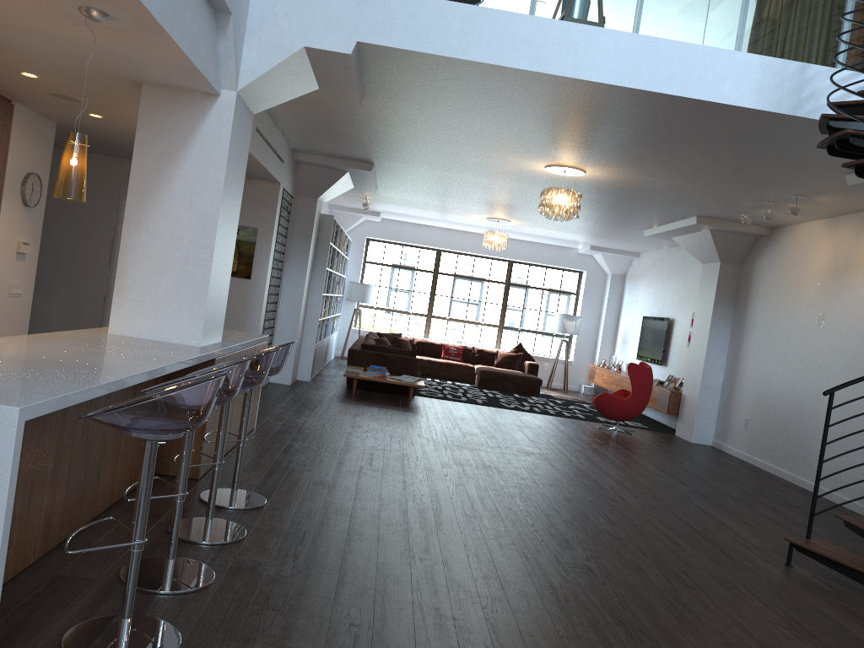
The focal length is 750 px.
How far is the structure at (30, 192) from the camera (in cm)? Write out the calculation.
Edge pixels: (31, 172), (31, 207)
True span ~ 31.0 cm
Span in the image = 207 - 172 = 35 px
Depth = focal length * true span / span in the image = 750 * 31.0 / 35 = 664.3 cm
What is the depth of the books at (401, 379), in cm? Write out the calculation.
Edge pixels: (387, 376), (415, 381)
True span ~ 38.6 cm
Span in the image = sqrt((415 - 387)**2 + (381 - 376)**2) = 28 px
Depth = focal length * true span / span in the image = 750 * 38.6 / 28 = 1033.9 cm
